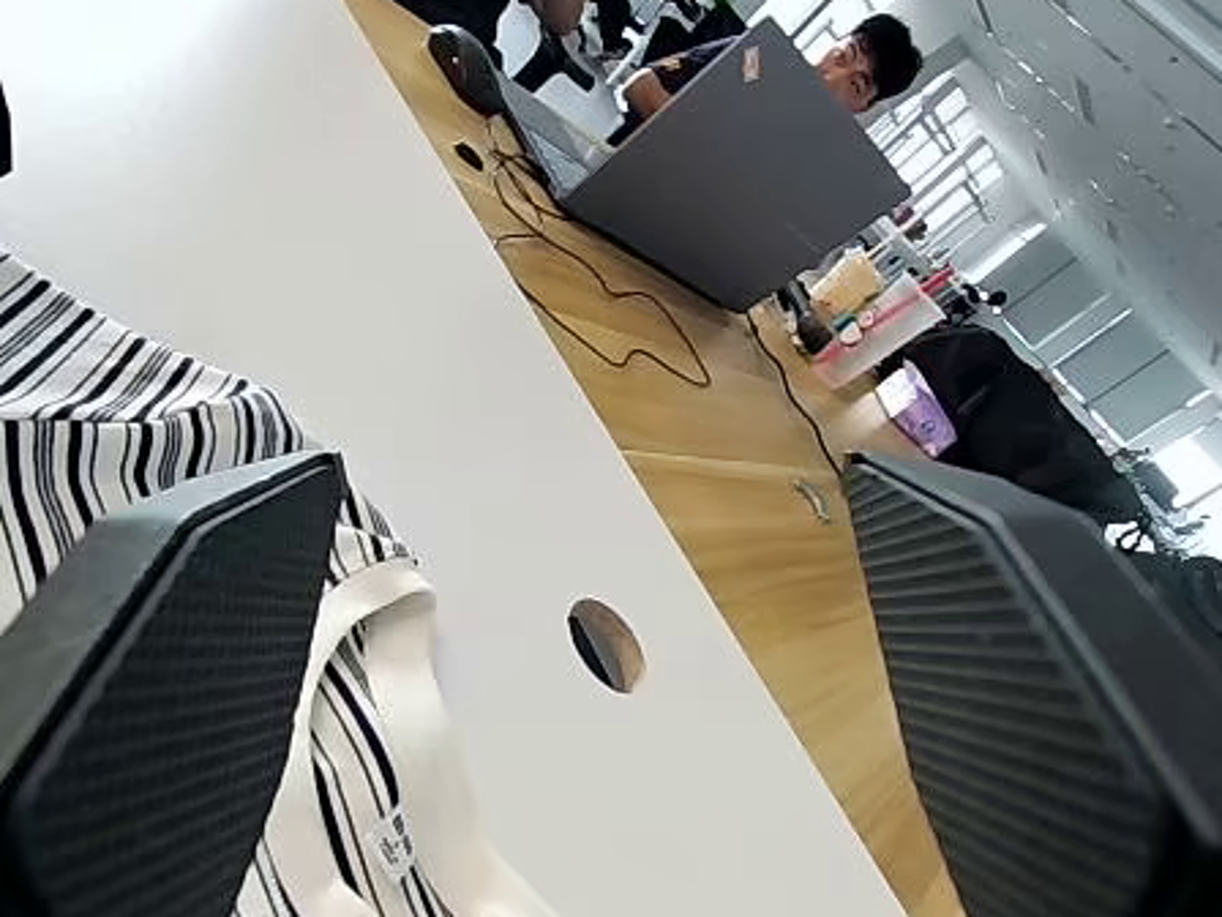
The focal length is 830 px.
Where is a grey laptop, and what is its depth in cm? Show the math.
Pixel: (721, 170)
Edges: (590, 228), (807, 63)
Size in pixels = √((807 − 590)² + (228 − 63)²) = 273 px
Real size ≈ 23.8 cm
Distance from the camera = focal length × real size ÷ size in pixels = 830 × 23.8 ÷ 273 = 72.4 cm
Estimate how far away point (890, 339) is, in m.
1.093
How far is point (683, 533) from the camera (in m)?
0.524
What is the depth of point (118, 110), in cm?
38.9
